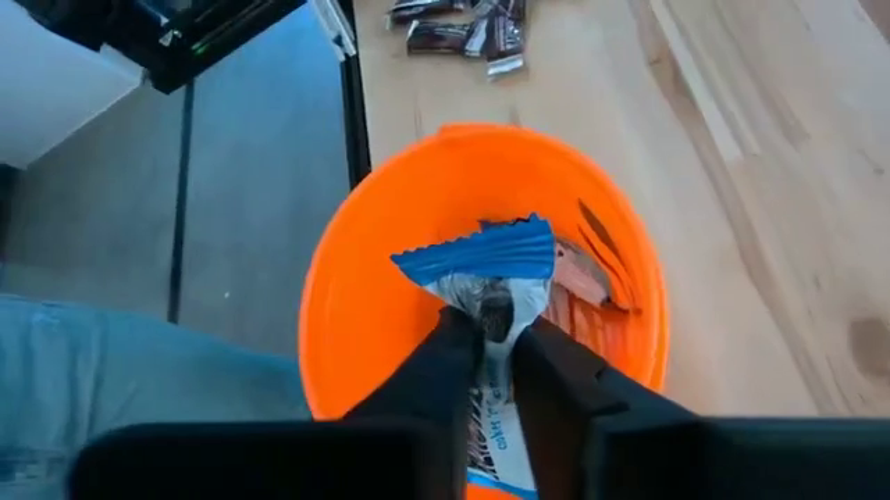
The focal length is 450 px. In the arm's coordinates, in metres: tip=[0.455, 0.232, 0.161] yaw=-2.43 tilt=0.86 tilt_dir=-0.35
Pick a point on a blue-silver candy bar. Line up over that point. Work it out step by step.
Blue-silver candy bar: pixel (484, 267)
Where the gripper would land: (495, 328)
Error right in the picture ≈ 0.004 m
Error up in the picture ≈ 0.011 m
Picture right, in the arm's axes = (cos(yaw), sin(yaw)) = (cos(-2.43), sin(-2.43)) = (-0.757, -0.653)
Picture up, in the arm's axes = (-sin(yaw), cos(yaw)) = (0.653, -0.757)
Move = error right × picture right + error up × picture up = 0.004 × (-0.757, -0.653) + 0.011 × (0.653, -0.757) = (0.004, -0.011) m
New position = tip + move = (0.455, 0.232) + (0.004, -0.011) = (0.459, 0.221) m
Length of the move = √(0.004² + (-0.011)²) = 0.012 m
Lined up before moving (within 0.02 m)? 0.012 < 0.02, so yes
